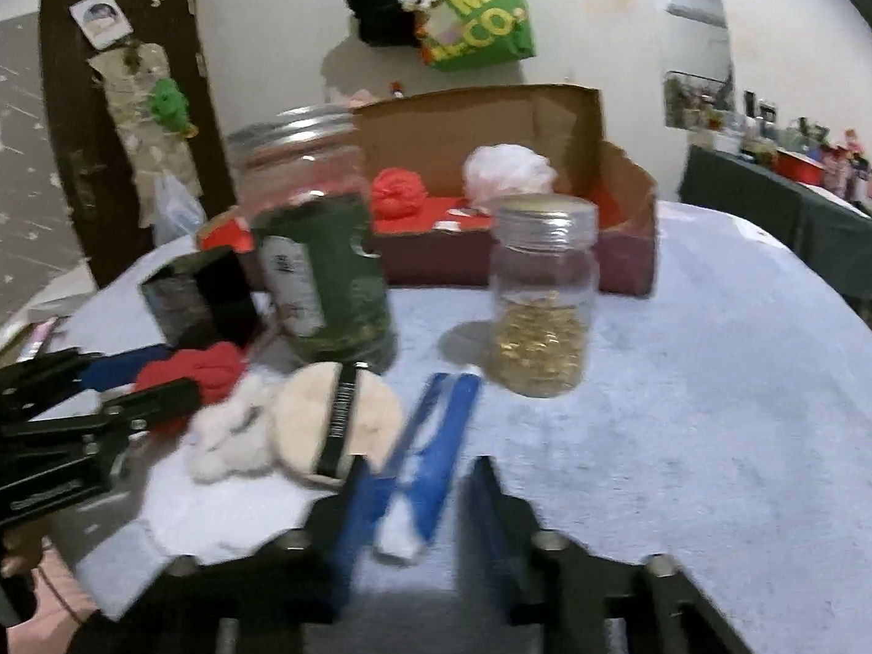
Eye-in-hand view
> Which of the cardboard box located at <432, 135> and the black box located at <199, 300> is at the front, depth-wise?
black box
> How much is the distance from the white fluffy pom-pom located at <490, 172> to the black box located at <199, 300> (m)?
0.286
